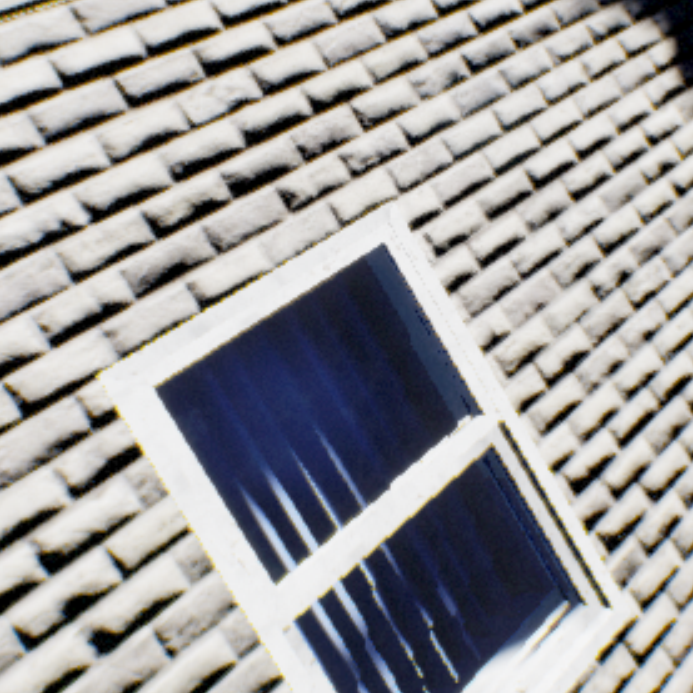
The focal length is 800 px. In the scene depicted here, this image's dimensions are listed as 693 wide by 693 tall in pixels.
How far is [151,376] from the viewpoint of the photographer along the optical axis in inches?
85.4

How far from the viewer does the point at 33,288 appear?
2072mm

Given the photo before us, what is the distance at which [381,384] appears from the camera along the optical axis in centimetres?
286

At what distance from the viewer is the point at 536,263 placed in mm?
2760

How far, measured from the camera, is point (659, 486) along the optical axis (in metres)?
2.89

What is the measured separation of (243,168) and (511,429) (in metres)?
1.19

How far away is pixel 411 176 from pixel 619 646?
1699 millimetres

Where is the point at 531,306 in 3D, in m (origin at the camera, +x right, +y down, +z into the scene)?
(0.65, -0.15, 2.73)

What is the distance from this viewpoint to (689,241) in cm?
310

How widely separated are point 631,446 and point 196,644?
160cm

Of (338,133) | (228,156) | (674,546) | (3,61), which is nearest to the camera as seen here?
(3,61)

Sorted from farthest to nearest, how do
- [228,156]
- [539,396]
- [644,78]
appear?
[644,78]
[539,396]
[228,156]

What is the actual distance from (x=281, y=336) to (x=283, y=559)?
0.70m

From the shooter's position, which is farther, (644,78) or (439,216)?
(644,78)

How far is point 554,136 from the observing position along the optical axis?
286cm

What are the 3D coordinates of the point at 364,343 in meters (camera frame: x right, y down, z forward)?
(0.07, -0.02, 2.82)

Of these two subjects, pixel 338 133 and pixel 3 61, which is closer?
pixel 3 61

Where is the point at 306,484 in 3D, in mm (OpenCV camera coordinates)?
(-119, 427, 2670)

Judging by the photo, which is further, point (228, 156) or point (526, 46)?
point (526, 46)

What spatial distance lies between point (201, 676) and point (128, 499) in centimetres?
48

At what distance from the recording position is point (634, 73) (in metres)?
3.08

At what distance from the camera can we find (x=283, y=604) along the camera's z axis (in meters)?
2.26

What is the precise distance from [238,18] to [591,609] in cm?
223
